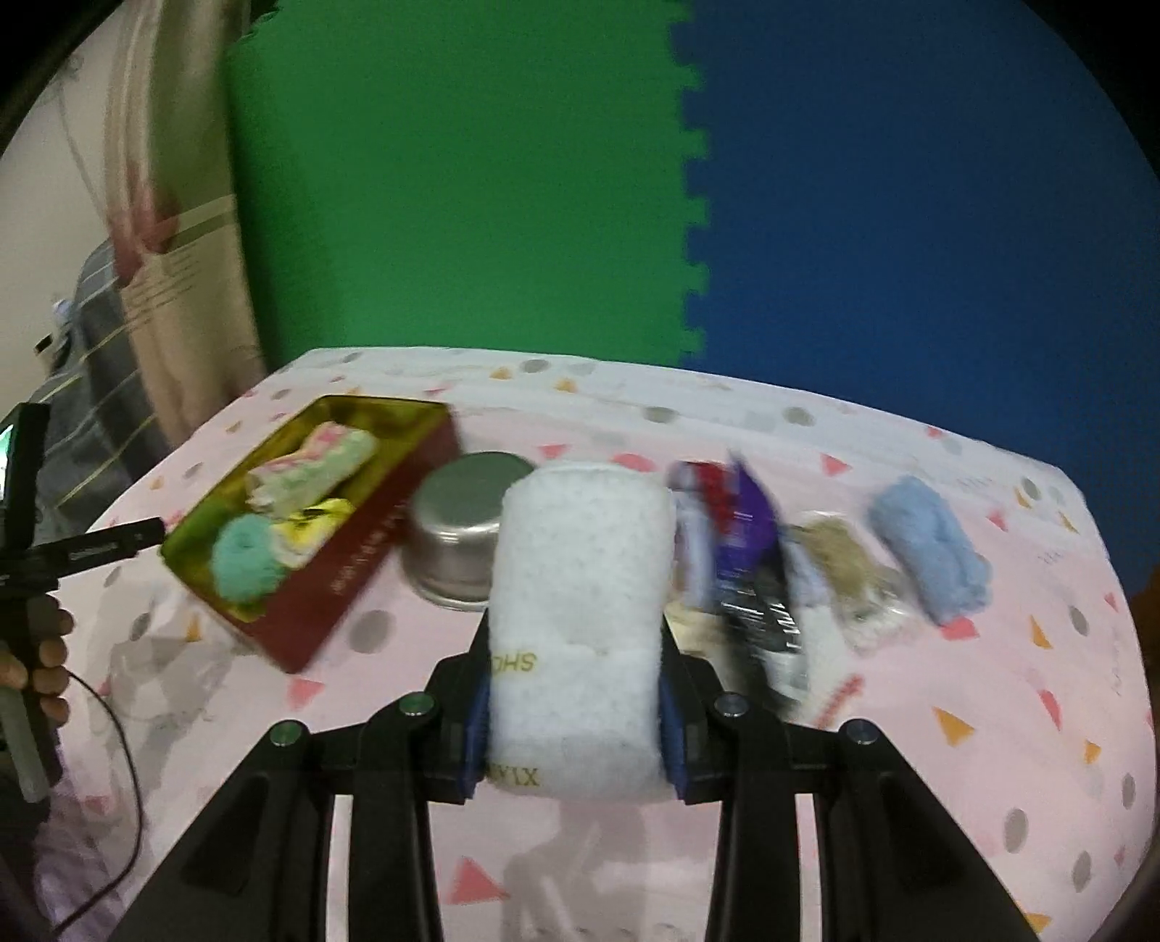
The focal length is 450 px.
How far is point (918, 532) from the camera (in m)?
0.242
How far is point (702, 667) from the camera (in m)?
0.089
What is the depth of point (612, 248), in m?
0.424
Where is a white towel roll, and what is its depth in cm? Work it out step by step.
Pixel: (581, 595)
Endpoints: (489, 629), (660, 632)
Span in the image = √((660 − 489)² + (632 − 629)²) = 171 px
True span ≈ 3.8 cm
Distance from the camera = focal length × true span / span in the image = 450 × 3.8 / 171 = 10.0 cm
